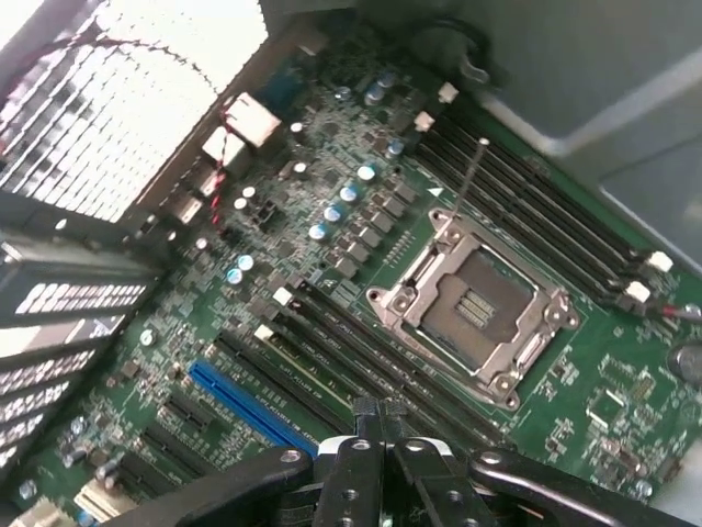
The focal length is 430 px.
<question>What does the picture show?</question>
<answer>A black gripper is held over a green motherboard inside a computer case.</answer>
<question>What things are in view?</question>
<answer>Motherboard, processor socket, memory slots, expansion slots, wires, metal case, black gripper</answer>
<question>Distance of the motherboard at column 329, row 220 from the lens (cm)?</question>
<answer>22.8 cm</answer>
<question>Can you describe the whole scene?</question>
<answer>A green motherboard sits inside a grey metal computer case, with a metal-framed processor socket and rows of black slots on either side of it. A blue slot and other expansion slots are at the lower left, and bright light comes through the vented case at the upper left. A black gripper reaches in from the bottom edge.</answer>
